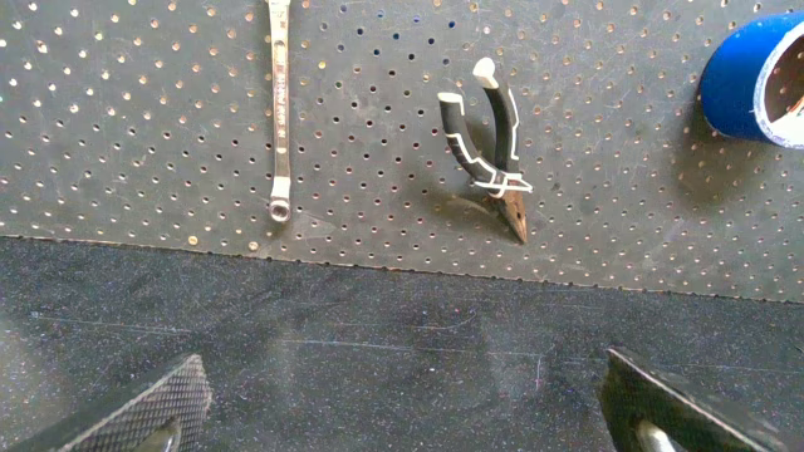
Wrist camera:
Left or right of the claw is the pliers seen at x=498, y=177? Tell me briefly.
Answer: Going by the photo, right.
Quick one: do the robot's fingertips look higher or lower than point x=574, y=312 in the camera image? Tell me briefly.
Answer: In the camera image, the robot's fingertips appear lower than point x=574, y=312.
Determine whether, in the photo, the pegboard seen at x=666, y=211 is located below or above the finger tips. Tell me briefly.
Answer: In the photo, the pegboard seen at x=666, y=211 is above the finger tips.
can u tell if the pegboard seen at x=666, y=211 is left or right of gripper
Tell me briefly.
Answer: Right, I think.
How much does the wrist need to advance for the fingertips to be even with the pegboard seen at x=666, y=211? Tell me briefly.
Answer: About 27.4 cm.
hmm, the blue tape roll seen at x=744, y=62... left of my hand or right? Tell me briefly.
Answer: Easy: right.
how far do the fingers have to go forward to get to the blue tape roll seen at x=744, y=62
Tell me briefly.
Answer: 25.2 cm more.
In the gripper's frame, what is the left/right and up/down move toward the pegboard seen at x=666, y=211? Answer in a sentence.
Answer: Shift 22.6 cm right and 7.5 cm down.
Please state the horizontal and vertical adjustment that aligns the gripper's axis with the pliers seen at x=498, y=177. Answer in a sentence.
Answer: You'd move 6.4 cm right and 2.9 cm down.
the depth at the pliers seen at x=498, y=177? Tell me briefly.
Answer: Somewhere near 30.6 cm.
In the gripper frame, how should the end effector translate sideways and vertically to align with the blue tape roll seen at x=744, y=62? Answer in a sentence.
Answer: It's 23.1 cm right and 5.1 cm up.
